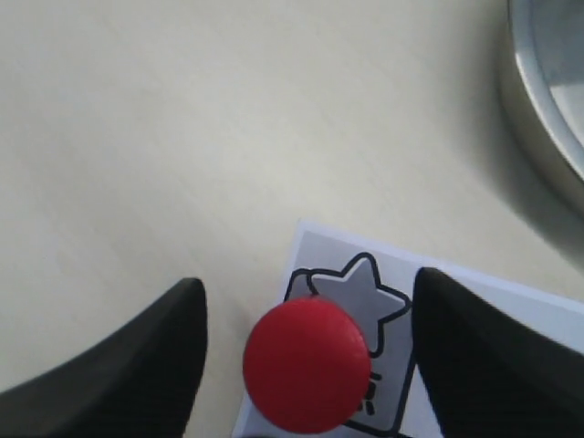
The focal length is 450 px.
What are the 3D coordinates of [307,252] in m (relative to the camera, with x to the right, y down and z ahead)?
(0.007, 0.020, 0.179)

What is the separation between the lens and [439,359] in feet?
0.334

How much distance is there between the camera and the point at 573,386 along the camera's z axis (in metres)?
0.062

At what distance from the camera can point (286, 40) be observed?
0.651 ft

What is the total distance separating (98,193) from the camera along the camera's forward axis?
189 mm

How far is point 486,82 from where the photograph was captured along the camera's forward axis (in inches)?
7.47

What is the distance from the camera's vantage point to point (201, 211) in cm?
18.5

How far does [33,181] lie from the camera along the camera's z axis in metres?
0.191

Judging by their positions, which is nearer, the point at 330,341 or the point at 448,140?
the point at 330,341

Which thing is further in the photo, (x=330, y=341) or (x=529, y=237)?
(x=529, y=237)

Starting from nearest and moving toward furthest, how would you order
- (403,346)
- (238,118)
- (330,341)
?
1. (330,341)
2. (403,346)
3. (238,118)

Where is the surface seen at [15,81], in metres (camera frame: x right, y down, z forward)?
(-0.122, -0.053, 0.200)

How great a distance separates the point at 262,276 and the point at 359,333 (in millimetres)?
65

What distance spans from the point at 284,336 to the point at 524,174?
4.78 inches

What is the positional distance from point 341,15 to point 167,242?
0.123m

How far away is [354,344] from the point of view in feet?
0.390

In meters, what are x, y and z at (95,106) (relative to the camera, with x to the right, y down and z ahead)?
(-0.085, -0.041, 0.196)

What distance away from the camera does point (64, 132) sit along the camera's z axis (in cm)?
19.4

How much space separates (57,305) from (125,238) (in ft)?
0.121

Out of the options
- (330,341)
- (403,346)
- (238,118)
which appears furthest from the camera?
(238,118)

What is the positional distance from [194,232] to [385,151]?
85 millimetres

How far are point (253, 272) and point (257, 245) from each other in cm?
1.1
